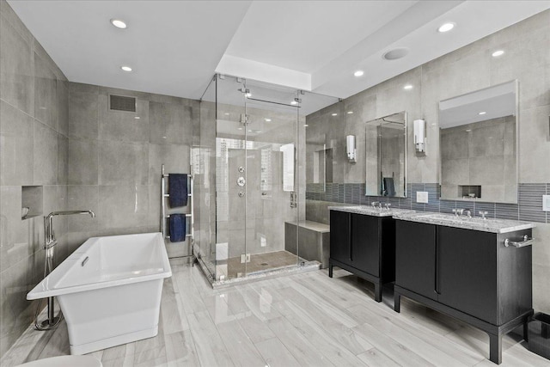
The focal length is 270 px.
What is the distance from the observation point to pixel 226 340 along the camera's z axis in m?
2.10

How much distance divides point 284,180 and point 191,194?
1451 mm

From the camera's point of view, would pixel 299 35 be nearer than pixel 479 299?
No

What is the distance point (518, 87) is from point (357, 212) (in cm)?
175

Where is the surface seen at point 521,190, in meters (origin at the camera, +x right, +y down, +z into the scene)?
(1.99, 0.06, 2.18)

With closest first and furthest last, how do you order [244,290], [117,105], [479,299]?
[479,299] < [244,290] < [117,105]

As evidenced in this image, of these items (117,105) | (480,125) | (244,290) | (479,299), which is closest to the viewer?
(479,299)

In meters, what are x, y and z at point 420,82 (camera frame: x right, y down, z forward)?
(1.60, -1.11, 2.96)

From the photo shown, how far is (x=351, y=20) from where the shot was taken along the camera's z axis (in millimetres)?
2514

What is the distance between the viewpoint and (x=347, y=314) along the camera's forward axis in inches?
99.3

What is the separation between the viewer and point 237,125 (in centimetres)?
335

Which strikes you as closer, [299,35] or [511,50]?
[511,50]

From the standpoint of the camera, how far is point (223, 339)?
213cm

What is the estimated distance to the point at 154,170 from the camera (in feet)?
12.7

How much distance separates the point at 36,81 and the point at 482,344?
429 cm

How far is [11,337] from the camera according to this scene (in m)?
2.01

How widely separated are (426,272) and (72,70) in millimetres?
4223

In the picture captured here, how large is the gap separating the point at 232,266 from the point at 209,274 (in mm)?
309

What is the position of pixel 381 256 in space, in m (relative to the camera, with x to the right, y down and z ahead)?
(1.10, 0.76, 2.80)

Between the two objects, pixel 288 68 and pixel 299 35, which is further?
pixel 288 68

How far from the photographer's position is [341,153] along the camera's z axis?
13.3 feet

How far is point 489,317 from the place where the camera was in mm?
1903

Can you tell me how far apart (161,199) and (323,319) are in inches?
108
